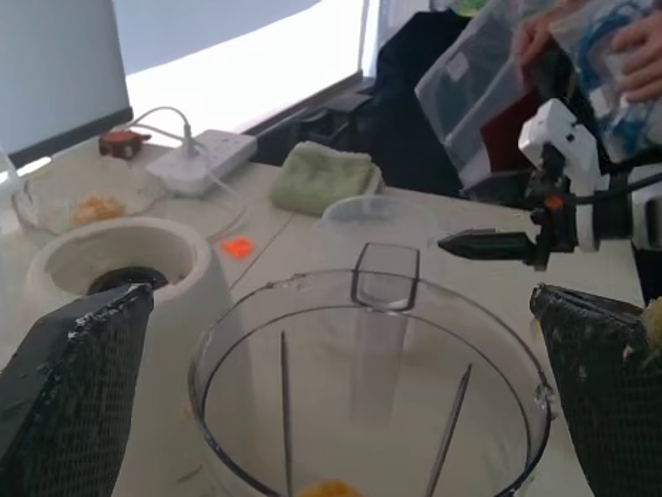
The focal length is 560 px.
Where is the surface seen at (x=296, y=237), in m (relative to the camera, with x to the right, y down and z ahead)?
(-0.043, -0.014, 0.663)

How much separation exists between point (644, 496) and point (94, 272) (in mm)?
320

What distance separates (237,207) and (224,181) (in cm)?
7.9

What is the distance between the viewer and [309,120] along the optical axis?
48.13 inches

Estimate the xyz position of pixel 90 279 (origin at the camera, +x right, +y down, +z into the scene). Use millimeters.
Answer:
(-146, 19, 328)

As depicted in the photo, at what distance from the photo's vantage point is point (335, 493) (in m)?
0.295

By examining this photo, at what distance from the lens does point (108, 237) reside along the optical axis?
0.346 metres

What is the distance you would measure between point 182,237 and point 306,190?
391 millimetres

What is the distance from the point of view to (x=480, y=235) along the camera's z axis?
457 mm

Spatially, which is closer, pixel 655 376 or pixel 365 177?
pixel 655 376

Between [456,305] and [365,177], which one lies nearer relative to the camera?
[456,305]

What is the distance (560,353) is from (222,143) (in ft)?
2.592

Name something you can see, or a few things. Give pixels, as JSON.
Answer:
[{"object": "person", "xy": [632, 30]}]

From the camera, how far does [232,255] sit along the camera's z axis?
0.611 m

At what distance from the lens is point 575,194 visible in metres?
0.405

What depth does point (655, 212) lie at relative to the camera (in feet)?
1.271

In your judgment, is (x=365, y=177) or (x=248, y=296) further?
(x=365, y=177)

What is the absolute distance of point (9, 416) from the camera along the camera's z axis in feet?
0.187
